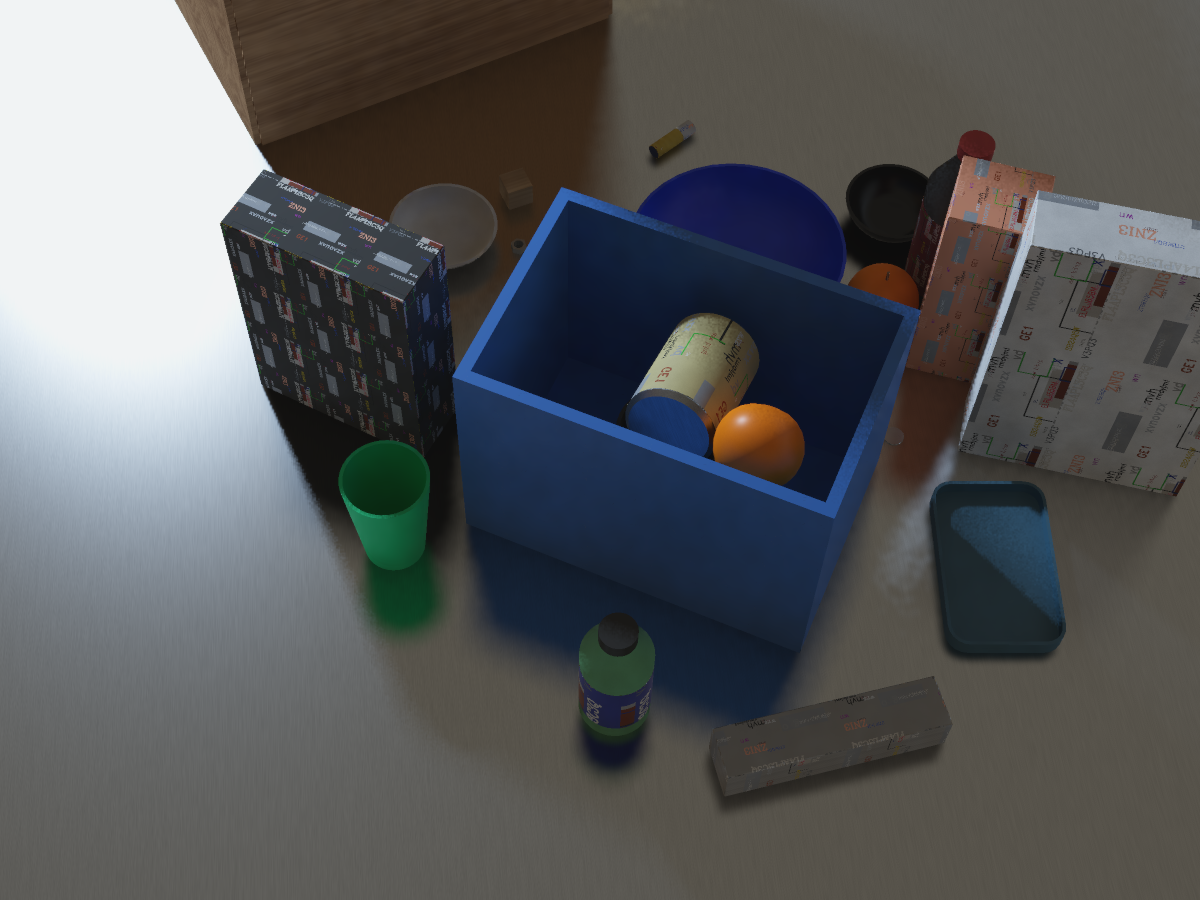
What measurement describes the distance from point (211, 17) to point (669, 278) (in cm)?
54.2

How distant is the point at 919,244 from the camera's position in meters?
1.578

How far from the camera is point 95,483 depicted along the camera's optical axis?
1.519 metres

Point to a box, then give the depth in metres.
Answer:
[344, 310], 1.398 metres

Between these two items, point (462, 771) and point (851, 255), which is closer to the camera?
point (462, 771)

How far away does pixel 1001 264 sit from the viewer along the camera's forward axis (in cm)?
144.6

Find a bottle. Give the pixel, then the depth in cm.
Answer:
[615, 675], 132.3 cm

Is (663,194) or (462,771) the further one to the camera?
(663,194)

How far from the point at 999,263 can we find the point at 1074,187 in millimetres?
314

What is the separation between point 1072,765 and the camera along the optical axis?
1398 millimetres

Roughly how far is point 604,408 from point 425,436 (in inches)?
6.37

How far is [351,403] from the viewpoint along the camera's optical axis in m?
1.519

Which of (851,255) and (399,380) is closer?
(399,380)

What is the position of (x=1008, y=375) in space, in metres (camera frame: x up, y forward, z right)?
(0.060, 1.444, 0.332)

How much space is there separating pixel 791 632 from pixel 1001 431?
0.863ft

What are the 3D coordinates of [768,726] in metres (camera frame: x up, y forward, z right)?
(-0.213, 1.369, 0.130)

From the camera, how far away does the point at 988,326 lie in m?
1.516

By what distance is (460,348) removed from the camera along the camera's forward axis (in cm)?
160.0

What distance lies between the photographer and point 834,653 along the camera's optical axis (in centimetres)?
144.6
